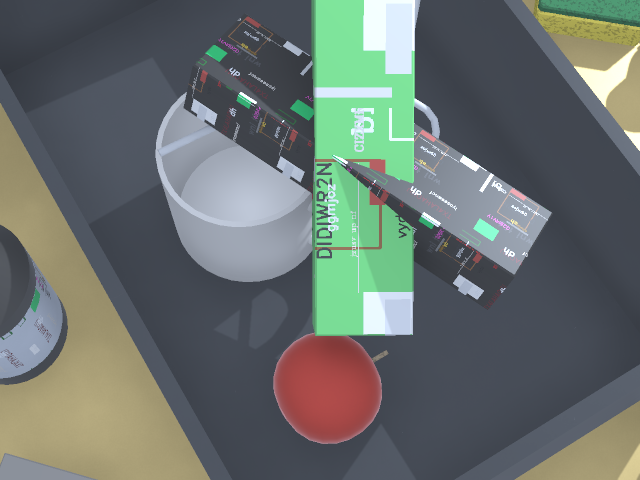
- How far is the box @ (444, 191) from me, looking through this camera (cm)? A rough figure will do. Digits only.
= 54
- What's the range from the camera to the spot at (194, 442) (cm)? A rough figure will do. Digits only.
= 49
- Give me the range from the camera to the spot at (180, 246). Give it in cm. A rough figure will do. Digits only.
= 65
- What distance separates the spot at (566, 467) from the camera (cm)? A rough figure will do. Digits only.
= 61
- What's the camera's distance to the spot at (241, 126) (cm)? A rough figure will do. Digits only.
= 55
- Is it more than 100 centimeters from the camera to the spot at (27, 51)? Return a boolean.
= False
